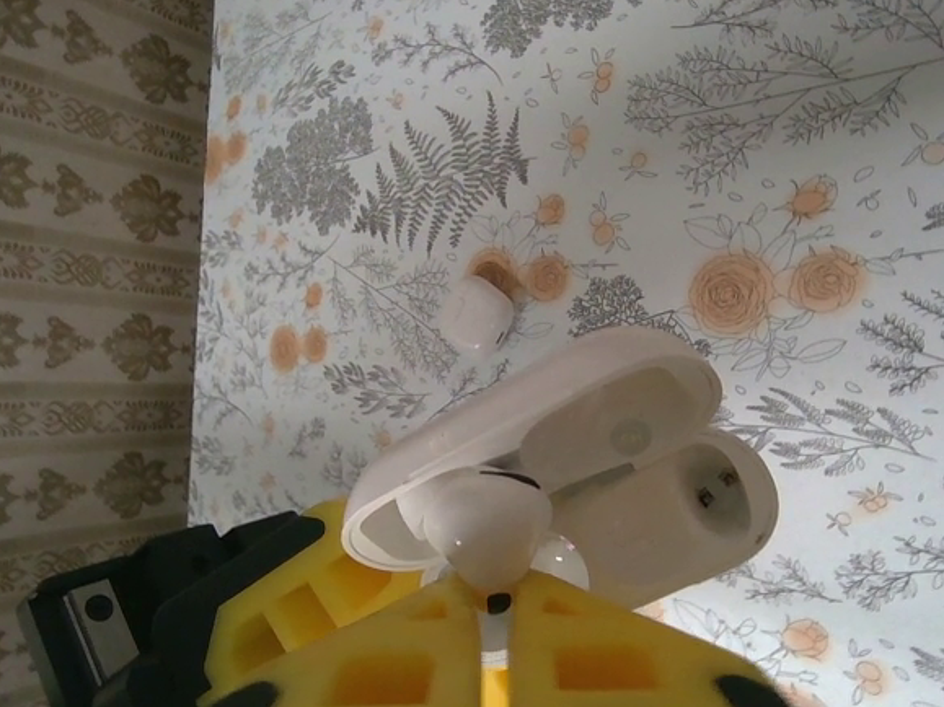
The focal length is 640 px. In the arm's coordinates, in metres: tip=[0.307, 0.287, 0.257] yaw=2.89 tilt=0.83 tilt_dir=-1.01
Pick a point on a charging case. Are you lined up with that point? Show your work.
Charging case: pixel (664, 502)
Spot straight below the gripper: (828, 478)
Gap right in the image ≈ 0.019 m (measured in the arm's xy plane; from this camera angle, the point appears left of the landing spot)
Gap up in the image ≈ 0.014 m (measured in the arm's xy plane; from this camera angle, the point appears below the landing spot)
Image right, in the arm's axes = (cos(yaw), sin(yaw)) = (cos(2.89), sin(2.89)) = (-0.969, 0.249)
Image up, in the arm's axes = (-sin(yaw), cos(yaw)) = (-0.249, -0.969)
Move = gap right × image right + gap up × image up = 0.019 × (-0.969, 0.249) + 0.014 × (-0.249, -0.969) = (-0.022, -0.009) m
New position = tip + move = (0.307, 0.287) + (-0.022, -0.009) = (0.285, 0.278) m
Distance to move = √((-0.022)² + (-0.009)²) = 0.024 m
Lined up (within 0.02 m)? 0.024 ≥ 0.02, so no
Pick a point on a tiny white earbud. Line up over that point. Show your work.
Tiny white earbud: pixel (475, 320)
Spot straight below the gripper: (828, 478)
Gap right in the image ≈ -0.179 m
Gap up in the image ≈ 0.090 m
Image right, in the arm's axes = (cos(yaw), sin(yaw)) = (cos(2.89), sin(2.89)) = (-0.969, 0.249)
Image up, in the arm's axes = (-sin(yaw), cos(yaw)) = (-0.249, -0.969)
Move = gap right × image right + gap up × image up = -0.179 × (-0.969, 0.249) + 0.090 × (-0.249, -0.969) = (0.151, -0.132) m
New position = tip + move = (0.307, 0.287) + (0.151, -0.132) = (0.458, 0.155) m
Distance to move = √(0.151² + (-0.132)²) = 0.201 m
Lined up already (within 0.02 m)? 0.201 ≥ 0.02, so no
